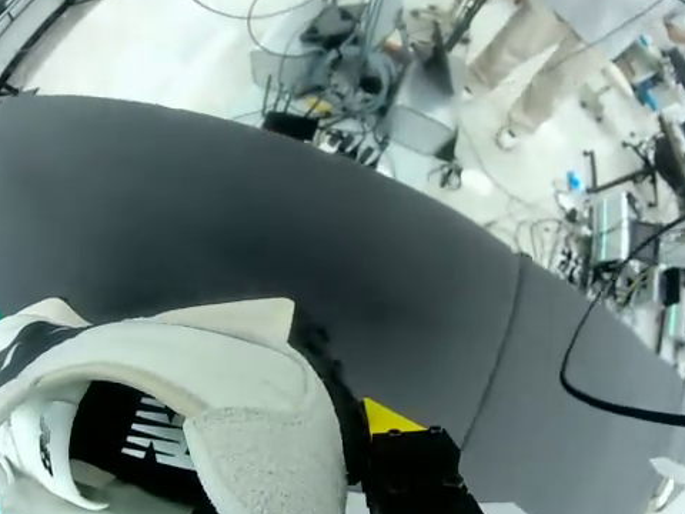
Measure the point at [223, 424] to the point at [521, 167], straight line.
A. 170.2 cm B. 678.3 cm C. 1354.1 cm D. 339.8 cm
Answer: A
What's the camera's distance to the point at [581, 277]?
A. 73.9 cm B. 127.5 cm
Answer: B
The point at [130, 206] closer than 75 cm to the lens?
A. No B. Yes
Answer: B
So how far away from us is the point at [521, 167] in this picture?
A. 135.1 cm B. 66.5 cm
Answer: A
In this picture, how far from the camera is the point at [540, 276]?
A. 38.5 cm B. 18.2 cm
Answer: A
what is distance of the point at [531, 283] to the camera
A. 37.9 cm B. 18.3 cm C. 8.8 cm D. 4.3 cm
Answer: A
